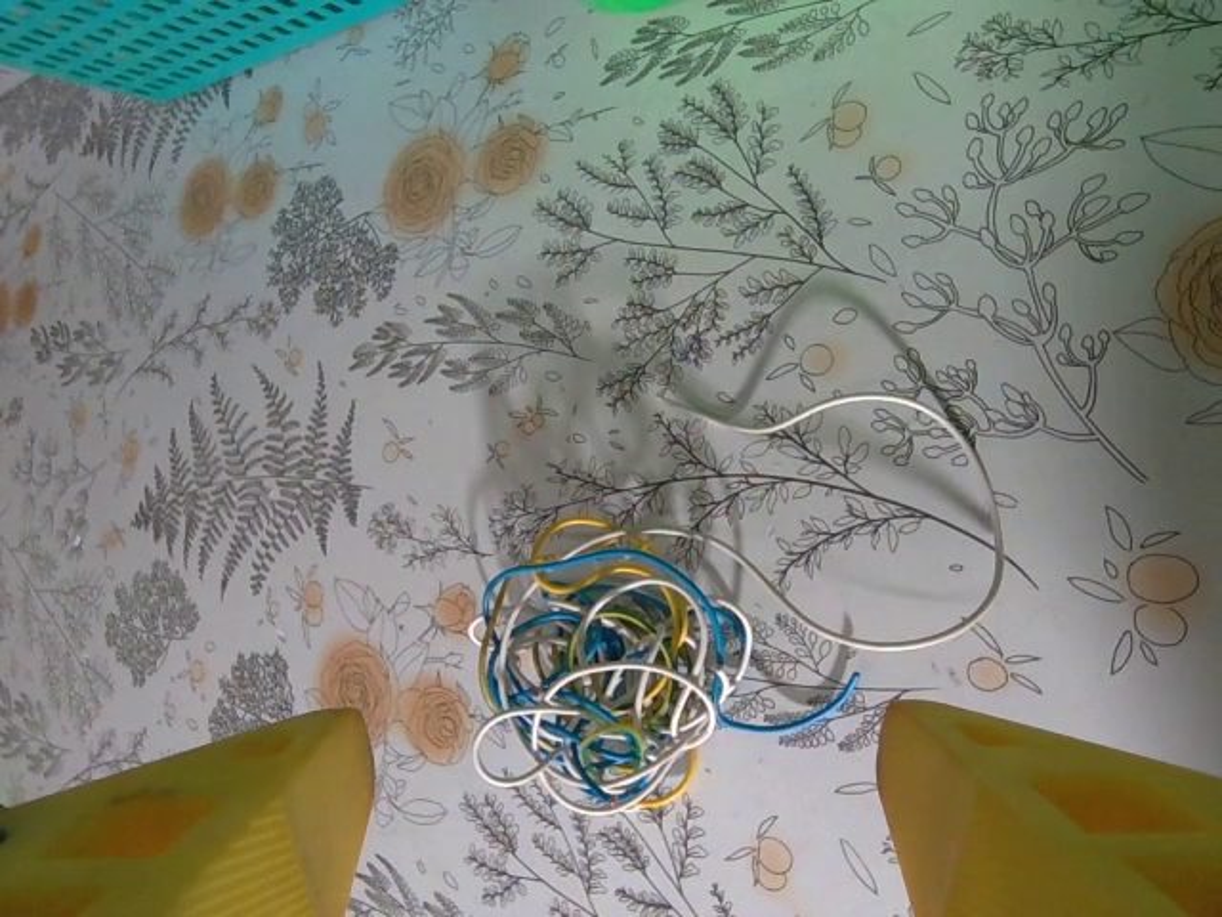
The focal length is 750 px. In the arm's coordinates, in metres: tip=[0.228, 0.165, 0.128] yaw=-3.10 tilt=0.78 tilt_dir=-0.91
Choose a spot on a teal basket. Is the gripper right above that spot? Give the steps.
Teal basket: at (155, 48)
Going straight down, the gripper lands at: (846, 659)
Gap right in the picture ≈ -0.271 m
Gap up in the picture ≈ 0.259 m
Picture right, in the arm's axes = (cos(yaw), sin(yaw)) = (cos(-3.10), sin(-3.10)) = (-0.999, -0.042)
Picture up, in the arm's axes = (-sin(yaw), cos(yaw)) = (0.042, -0.999)
Move = gap right × picture right + gap up × picture up = -0.271 × (-0.999, -0.042) + 0.259 × (0.042, -0.999) = (0.282, -0.247) m
New position = tip + move = (0.228, 0.165) + (0.282, -0.247) = (0.510, -0.082) m
Distance to move = √(0.282² + (-0.247)²) = 0.375 m
Lined up (within 0.02 m)? 0.375 ≥ 0.02, so no
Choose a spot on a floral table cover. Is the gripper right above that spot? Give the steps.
Floral table cover: at (354, 310)
Going straight down, the gripper lands at: (846, 659)
Gap right in the picture ≈ -0.184 m
Gap up in the picture ≈ 0.131 m
Picture right, in the arm's axes = (cos(yaw), sin(yaw)) = (cos(-3.10), sin(-3.10)) = (-0.999, -0.042)
Picture up, in the arm's axes = (-sin(yaw), cos(yaw)) = (0.042, -0.999)
Move = gap right × picture right + gap up × picture up = -0.184 × (-0.999, -0.042) + 0.131 × (0.042, -0.999) = (0.189, -0.123) m
New position = tip + move = (0.228, 0.165) + (0.189, -0.123) = (0.417, 0.042) m
Distance to move = √(0.189² + (-0.123)²) = 0.225 m
Lined up (within 0.02 m)? 0.225 ≥ 0.02, so no
